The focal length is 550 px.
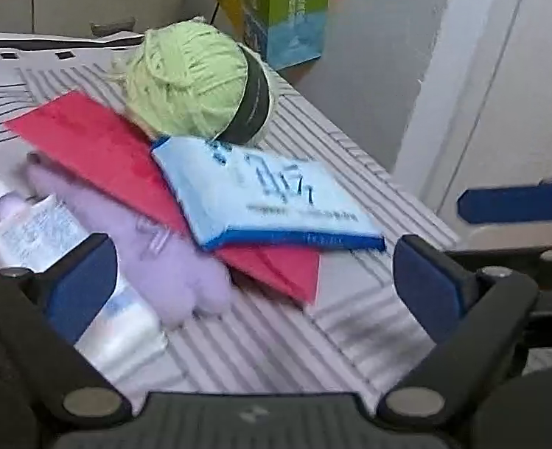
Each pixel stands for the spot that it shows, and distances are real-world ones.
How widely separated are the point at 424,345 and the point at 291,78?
0.713 meters

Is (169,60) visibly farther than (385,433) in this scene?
Yes

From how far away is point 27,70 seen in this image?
410 mm

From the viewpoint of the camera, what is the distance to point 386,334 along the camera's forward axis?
286 mm

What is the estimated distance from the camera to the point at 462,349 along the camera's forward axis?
0.080 metres

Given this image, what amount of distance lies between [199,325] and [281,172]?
10.2 cm

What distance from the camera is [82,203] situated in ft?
0.854

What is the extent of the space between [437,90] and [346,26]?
6.77 inches

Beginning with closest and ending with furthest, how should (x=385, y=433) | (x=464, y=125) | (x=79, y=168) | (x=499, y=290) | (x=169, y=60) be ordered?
(x=385, y=433) → (x=499, y=290) → (x=79, y=168) → (x=169, y=60) → (x=464, y=125)

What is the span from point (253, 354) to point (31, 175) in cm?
14.7

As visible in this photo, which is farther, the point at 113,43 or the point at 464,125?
the point at 464,125

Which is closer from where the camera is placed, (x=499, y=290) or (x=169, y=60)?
(x=499, y=290)

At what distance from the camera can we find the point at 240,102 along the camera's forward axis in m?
0.314

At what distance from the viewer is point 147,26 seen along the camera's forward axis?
44.24 inches

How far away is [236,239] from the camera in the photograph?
26.5 cm

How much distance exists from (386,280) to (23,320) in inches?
10.11

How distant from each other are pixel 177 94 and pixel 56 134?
0.232 feet

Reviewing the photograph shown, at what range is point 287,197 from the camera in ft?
0.986

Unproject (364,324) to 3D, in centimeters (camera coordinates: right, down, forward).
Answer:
(4.7, 5.4, 28.9)

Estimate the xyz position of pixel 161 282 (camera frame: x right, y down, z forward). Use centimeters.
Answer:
(-5.2, 2.8, 24.9)

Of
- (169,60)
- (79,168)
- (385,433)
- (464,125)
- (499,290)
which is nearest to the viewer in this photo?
(385,433)

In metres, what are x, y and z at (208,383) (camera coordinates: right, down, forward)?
(-0.030, 0.073, 0.244)

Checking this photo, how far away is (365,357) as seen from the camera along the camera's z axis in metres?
0.272
